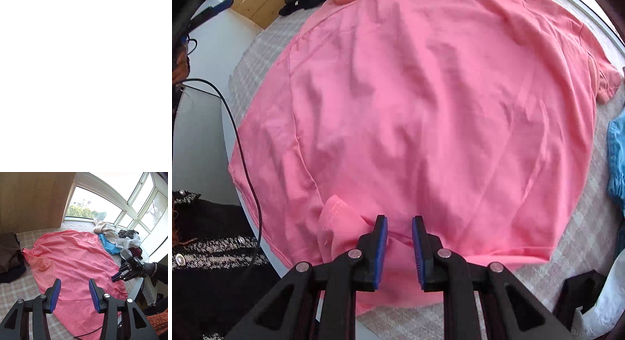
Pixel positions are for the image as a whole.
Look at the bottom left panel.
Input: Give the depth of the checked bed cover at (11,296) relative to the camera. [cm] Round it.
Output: Approximately 15 cm.
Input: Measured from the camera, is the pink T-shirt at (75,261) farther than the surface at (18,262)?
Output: yes
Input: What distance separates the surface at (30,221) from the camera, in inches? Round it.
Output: Somewhere near 13 in.
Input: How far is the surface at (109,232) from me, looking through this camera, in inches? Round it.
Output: Maybe 24 in.
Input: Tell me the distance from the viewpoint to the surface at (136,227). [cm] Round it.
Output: I'd say 145 cm.
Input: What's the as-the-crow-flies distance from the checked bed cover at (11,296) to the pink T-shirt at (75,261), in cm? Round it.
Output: approx 30 cm
